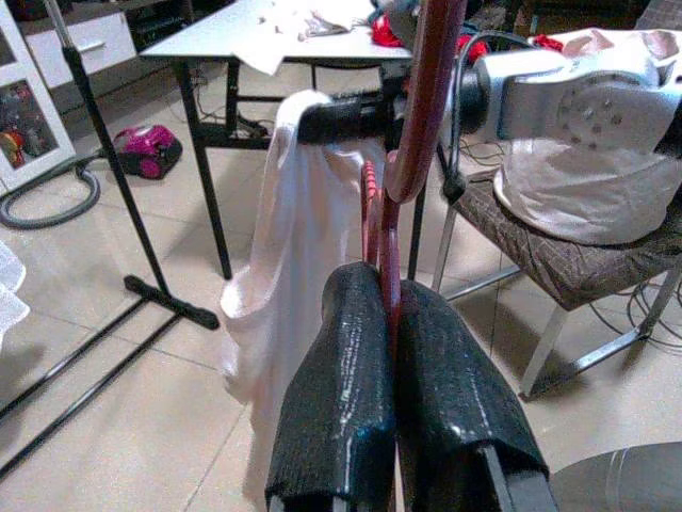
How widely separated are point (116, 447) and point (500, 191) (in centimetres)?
101.5

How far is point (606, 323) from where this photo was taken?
48.85 inches

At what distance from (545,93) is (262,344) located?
353 mm

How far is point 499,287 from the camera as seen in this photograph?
53.15 inches

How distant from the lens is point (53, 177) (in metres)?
1.80

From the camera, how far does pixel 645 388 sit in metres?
1.07

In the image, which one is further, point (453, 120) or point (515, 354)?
point (515, 354)

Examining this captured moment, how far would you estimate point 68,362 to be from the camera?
1.10 metres

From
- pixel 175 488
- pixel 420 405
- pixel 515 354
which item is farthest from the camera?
pixel 515 354

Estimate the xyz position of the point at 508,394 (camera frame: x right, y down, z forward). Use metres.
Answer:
(0.024, 0.020, 0.063)

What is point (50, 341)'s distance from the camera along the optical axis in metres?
1.17

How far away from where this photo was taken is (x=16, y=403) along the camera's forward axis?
100.9 cm

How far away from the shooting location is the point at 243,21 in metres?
1.15

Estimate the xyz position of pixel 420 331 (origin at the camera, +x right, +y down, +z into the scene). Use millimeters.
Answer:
(12, 12, 71)

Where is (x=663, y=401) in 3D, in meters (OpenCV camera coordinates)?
(0.775, 0.354, 1.045)

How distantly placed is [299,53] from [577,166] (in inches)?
23.57

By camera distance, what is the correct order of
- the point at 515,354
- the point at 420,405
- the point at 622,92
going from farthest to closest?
the point at 515,354 > the point at 622,92 > the point at 420,405

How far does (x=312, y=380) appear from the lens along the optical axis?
0.209ft

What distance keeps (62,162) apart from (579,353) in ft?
6.74

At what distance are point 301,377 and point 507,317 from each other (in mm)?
1298

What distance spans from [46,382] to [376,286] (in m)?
1.27

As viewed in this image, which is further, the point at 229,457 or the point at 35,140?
the point at 35,140

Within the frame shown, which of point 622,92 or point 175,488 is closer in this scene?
point 622,92
